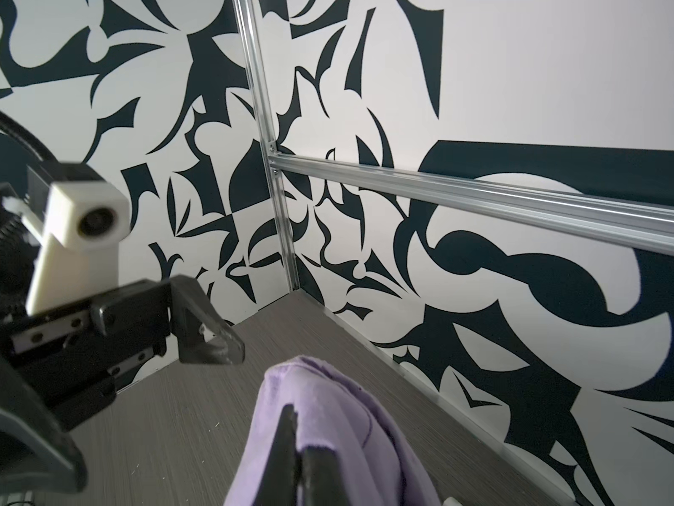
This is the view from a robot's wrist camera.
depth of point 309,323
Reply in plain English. The z-distance from the camera to point 309,323 is 79.5 centimeters.
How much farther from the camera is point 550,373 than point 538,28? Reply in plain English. Along the viewing axis, point 550,373 lies beyond point 538,28 by 12.3 centimeters.
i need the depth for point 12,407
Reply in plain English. Measured from the camera, point 12,407 is 10.3 centimeters away.
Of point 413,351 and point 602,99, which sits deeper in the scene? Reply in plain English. Ranking point 413,351 and point 602,99 by depth, the farther comes out as point 413,351.
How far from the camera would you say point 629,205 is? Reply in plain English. From the lens, point 629,205 is about 30.5 centimeters away.
